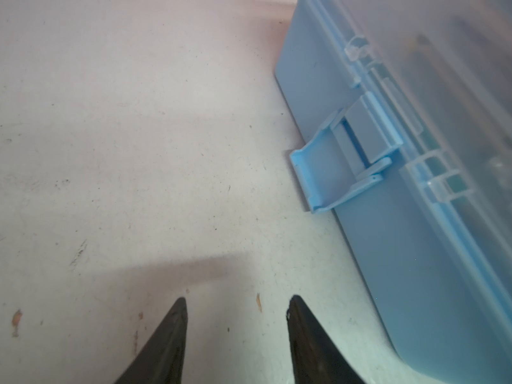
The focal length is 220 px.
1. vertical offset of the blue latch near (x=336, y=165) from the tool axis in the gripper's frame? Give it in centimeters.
Up 3.7 centimetres.
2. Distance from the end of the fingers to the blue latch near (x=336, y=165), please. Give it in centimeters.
10.5 centimetres.
